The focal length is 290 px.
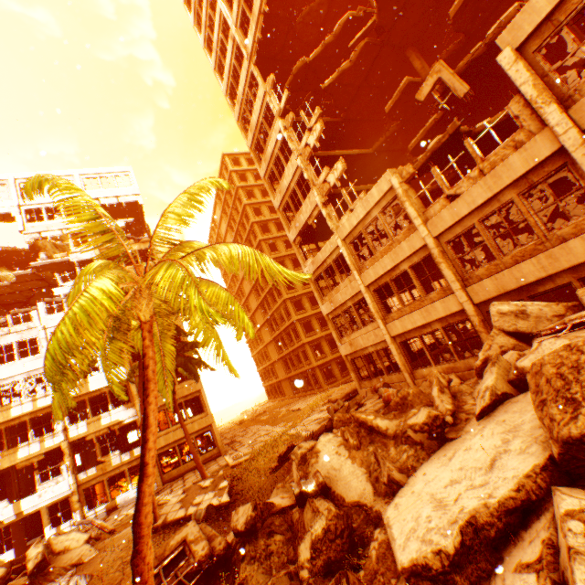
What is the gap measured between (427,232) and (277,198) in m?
13.1

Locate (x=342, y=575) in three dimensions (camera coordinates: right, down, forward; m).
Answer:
(0.87, 4.97, 5.14)

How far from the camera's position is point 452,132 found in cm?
1034

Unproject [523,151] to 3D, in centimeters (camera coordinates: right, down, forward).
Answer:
(677, -414, 858)

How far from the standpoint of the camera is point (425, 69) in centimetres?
1752

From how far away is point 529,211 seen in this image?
8.97m

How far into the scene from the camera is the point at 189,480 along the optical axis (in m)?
20.0

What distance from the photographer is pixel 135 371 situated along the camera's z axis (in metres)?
16.7

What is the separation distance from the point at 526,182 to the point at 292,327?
3177 cm

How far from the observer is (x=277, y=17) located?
19.1 m

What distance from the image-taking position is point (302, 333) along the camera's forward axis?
37.2m

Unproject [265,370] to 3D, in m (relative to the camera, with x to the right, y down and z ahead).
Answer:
(-4.95, 14.34, 53.69)

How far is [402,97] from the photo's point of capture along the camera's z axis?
17.4m

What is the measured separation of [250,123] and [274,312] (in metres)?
25.2

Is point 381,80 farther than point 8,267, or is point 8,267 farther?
point 8,267

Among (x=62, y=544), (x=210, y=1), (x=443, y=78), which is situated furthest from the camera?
(x=210, y=1)

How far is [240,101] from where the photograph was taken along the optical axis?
915 inches

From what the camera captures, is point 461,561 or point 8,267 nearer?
point 461,561

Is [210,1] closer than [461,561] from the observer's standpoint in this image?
No

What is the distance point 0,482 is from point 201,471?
20.7m

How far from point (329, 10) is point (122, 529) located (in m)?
34.1

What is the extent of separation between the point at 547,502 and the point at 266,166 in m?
22.9

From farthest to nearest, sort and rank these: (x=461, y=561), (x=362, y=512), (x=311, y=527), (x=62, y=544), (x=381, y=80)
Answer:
(x=381, y=80), (x=62, y=544), (x=362, y=512), (x=311, y=527), (x=461, y=561)
